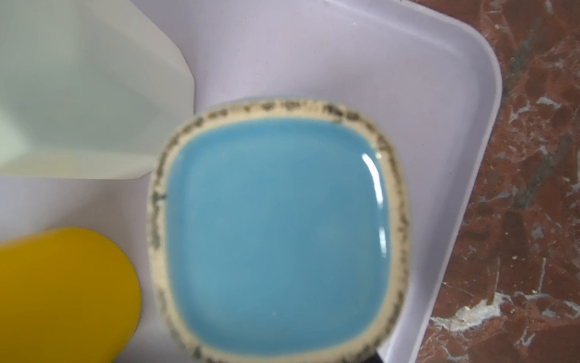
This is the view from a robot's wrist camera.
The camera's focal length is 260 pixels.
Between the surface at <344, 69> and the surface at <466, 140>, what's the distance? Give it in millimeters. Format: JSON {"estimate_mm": 80}
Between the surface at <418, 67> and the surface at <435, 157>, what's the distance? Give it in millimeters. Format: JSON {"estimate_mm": 50}
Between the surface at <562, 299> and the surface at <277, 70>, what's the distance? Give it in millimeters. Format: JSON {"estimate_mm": 217}
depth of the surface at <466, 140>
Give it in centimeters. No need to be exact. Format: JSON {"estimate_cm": 15}
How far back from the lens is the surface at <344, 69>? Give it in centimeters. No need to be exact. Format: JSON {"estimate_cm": 15}
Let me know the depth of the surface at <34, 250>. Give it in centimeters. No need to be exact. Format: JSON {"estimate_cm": 12}
